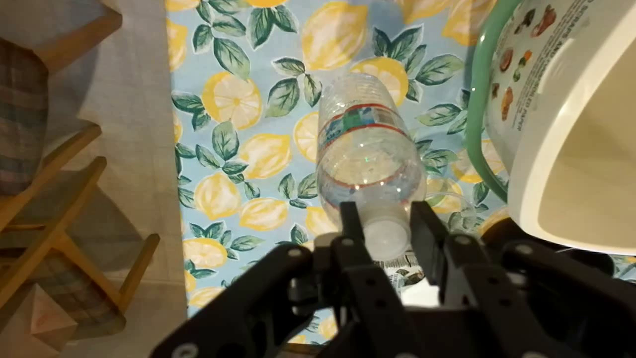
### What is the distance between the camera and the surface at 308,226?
about 59.0 cm

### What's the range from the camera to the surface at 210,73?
about 43.7 cm

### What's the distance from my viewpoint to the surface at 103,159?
about 140.4 cm

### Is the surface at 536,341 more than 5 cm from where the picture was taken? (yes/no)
yes

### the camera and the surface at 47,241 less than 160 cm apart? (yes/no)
yes

